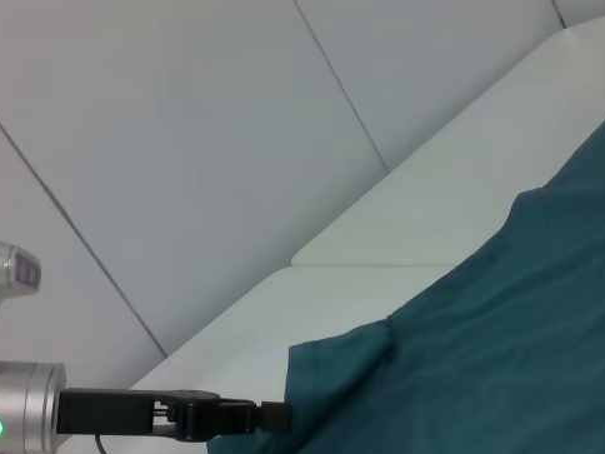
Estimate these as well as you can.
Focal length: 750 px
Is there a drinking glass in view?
No, there is no drinking glass in view.
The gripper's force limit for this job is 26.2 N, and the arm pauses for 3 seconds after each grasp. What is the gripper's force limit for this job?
The gripper's force limit is 26.2 N.
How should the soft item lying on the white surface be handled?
Pinch it gently near an edge and lift slowly so it doesn't snag or slip.
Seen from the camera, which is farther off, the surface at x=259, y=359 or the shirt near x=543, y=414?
The surface at x=259, y=359.
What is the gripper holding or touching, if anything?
The edge of some teal fabric.
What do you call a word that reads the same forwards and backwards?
A palindrome.
